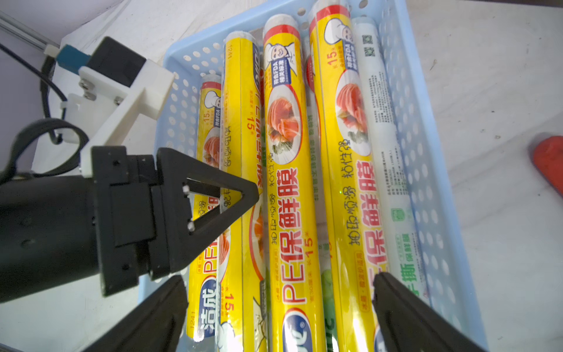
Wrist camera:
From the fingertips, how far forward (along the gripper axis) is the basket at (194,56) in cm? Answer in a sentence.
Answer: The basket is 22.3 cm ahead.
I'm trying to aim at the basket — tell me the sideways and up/down shift. Measure in cm. Tell me briefly.
Answer: Just 10.9 cm left and 9.8 cm up.
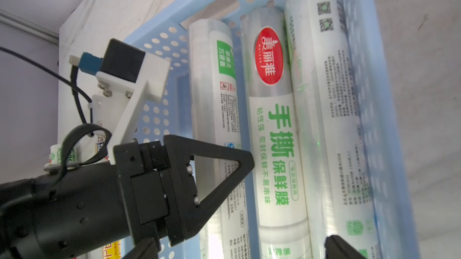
From the fingertips, how far forward (along the gripper axis) is the white green-printed plastic wrap roll at (336,179) in cm? Answer in a sentence.
Answer: The white green-printed plastic wrap roll at (336,179) is 4.5 cm ahead.
I'm trying to aim at the white green-printed plastic wrap roll at (336,179) — tell me the sideways and up/down shift. Measure in cm. Tell me briefly.
Answer: Just 7.1 cm right and 0.8 cm up.
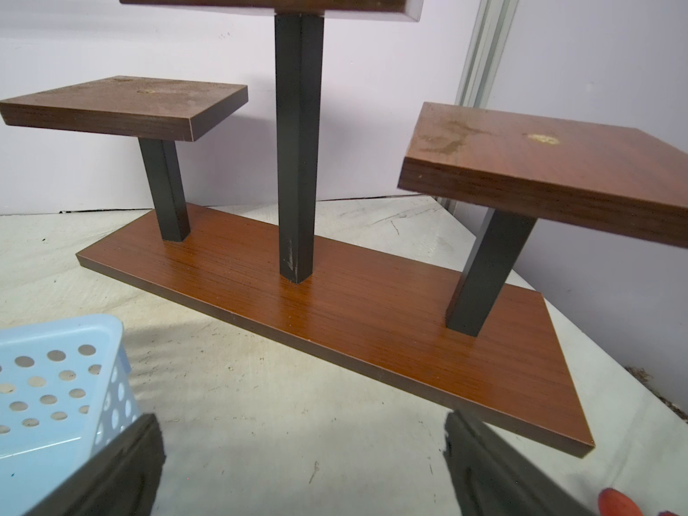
From the fingertips, how far forward (along the gripper axis) is the basket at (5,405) in cm? Answer in a sentence.
Answer: The basket is 5.5 cm ahead.
